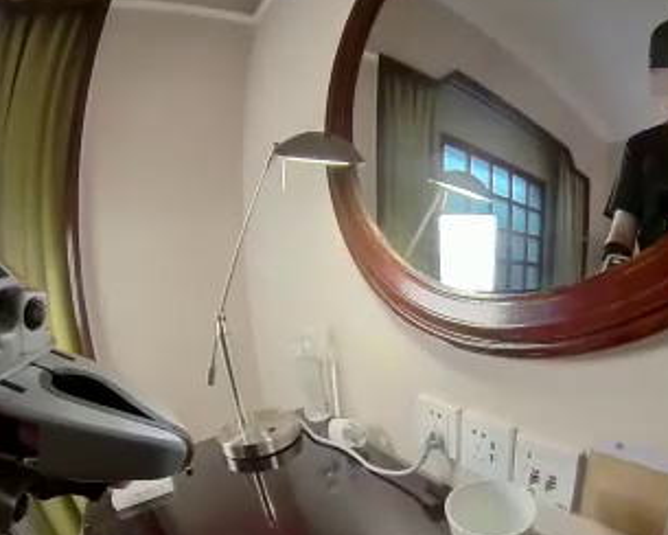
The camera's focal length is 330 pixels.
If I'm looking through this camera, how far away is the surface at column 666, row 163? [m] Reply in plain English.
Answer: Estimated at 0.193 m.
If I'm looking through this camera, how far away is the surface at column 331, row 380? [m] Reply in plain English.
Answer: Estimated at 0.768 m.
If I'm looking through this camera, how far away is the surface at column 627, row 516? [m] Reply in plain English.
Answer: Estimated at 0.176 m.
